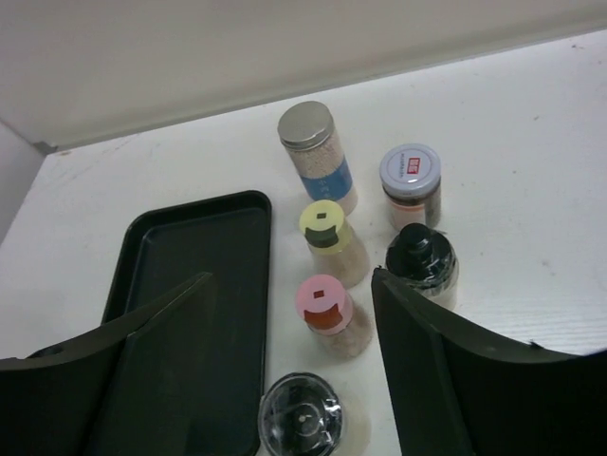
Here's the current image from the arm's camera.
1. Note to self: check how much farther the point at (x=211, y=267) is from the camera than the point at (x=553, y=342). I need it in inches. Format: JSON
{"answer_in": 6.5}
2. Tell me how far into the scene the point at (x=261, y=133) sits, measured from the camera. I need it in inches. Format: JSON
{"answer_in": 24.4}
3. The point at (x=161, y=228) to the point at (x=111, y=256), how far (inches)? Format: JSON
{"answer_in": 3.7}
4. So how far is the point at (x=261, y=133) from the point at (x=460, y=38) (inches)? Format: JSON
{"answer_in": 13.4}
5. So how far away from us is the point at (x=460, y=38) in this picture (inches)? Format: JSON
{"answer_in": 22.0}
6. How far off is the point at (x=161, y=228) from whoever took this picture (inches)? Format: JSON
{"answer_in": 22.9}
7. Looking at this photo, what's the depth of the point at (x=111, y=256) (inches)? Format: JSON
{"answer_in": 23.0}
8. Find the distance between the point at (x=384, y=123) and the camera. I need it in inches. Format: JSON
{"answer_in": 21.7}
